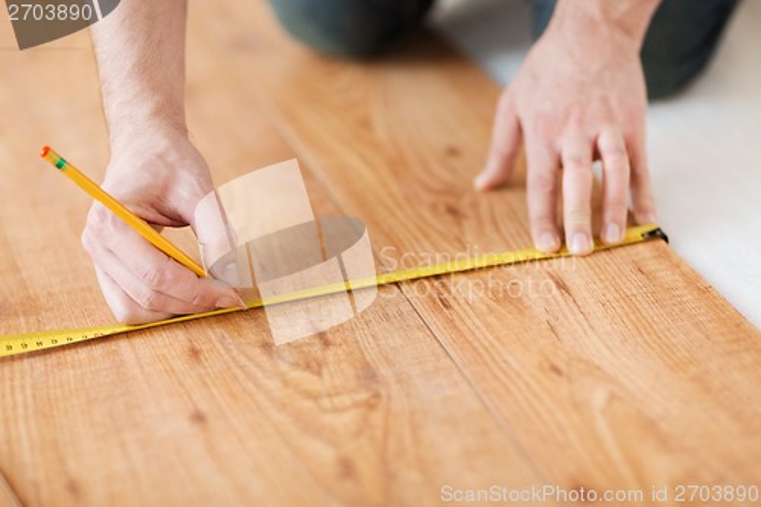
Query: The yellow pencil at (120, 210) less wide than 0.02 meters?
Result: Yes.
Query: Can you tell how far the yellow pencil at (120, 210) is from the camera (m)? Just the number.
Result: 0.909
